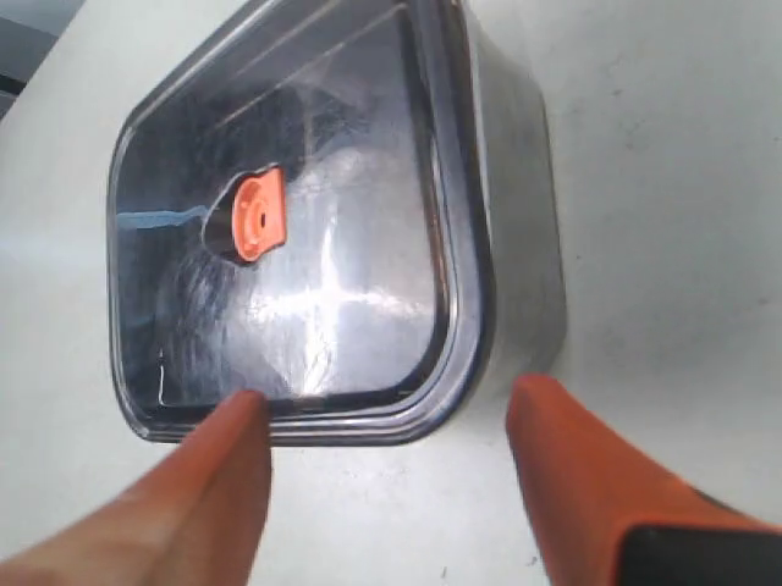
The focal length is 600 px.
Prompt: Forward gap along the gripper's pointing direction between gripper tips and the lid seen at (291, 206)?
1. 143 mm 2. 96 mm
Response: 2

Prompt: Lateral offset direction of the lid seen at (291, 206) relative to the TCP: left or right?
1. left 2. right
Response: 1

